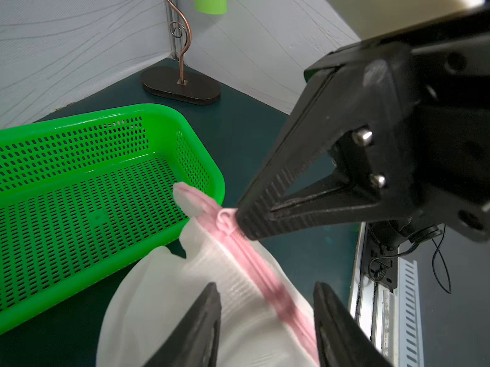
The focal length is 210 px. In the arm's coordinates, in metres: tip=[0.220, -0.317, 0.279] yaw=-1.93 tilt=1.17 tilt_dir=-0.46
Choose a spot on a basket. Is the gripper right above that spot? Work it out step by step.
Basket: at (78, 209)
Where the gripper would land: (228, 338)
Error right in the picture ≈ -0.268 m
Error up in the picture ≈ 0.162 m
Picture right, in the arm's axes = (cos(yaw), sin(yaw)) = (cos(-1.93), sin(-1.93)) = (-0.352, -0.936)
Picture up, in the arm's axes = (-sin(yaw), cos(yaw)) = (0.936, -0.352)
Move = error right * picture right + error up * picture up = -0.268 * (-0.352, -0.936) + 0.162 * (0.936, -0.352) = (0.246, 0.194) m
New position = tip + move = (0.220, -0.317) + (0.246, 0.194) = (0.466, -0.123) m
Distance to move = sqrt(0.246^2 + 0.194^2) = 0.313 m
Lined up (within 0.02 m)? 0.313 >= 0.02, so no
